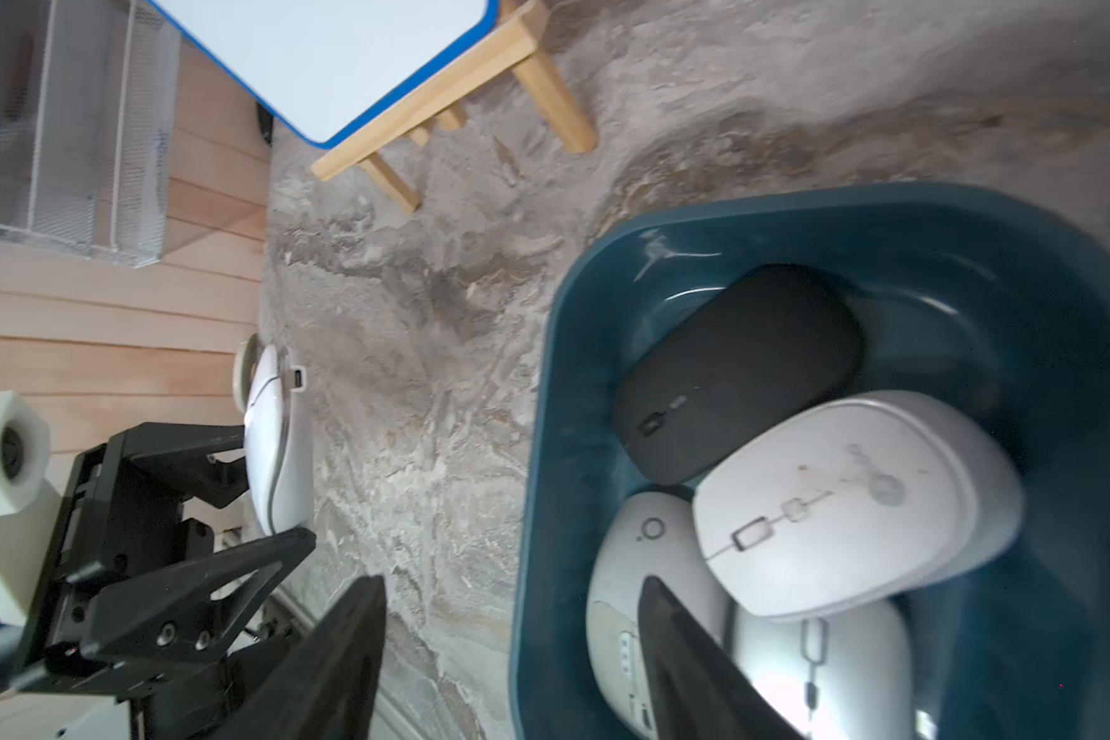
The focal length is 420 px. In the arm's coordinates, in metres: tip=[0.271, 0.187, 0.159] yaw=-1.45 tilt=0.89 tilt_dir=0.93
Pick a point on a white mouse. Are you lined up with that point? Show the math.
White mouse: at (650, 544)
Where the gripper would land if lowered straight down: (693, 507)
Gap right in the picture ≈ -0.023 m
Gap up in the picture ≈ -0.020 m
Picture right, in the arm's axes = (cos(yaw), sin(yaw)) = (cos(-1.45), sin(-1.45)) = (0.121, -0.993)
Picture up, in the arm's axes = (-sin(yaw), cos(yaw)) = (0.993, 0.121)
Move = gap right * picture right + gap up * picture up = -0.023 * (0.121, -0.993) + (-0.020) * (0.993, 0.121) = (-0.023, 0.020) m
Goal = tip + move = (0.271, 0.187) + (-0.023, 0.020) = (0.248, 0.207) m
Length of the move = sqrt((-0.023)^2 + 0.020^2) = 0.030 m
Lined up (within 0.02 m)? 0.030 >= 0.02, so no
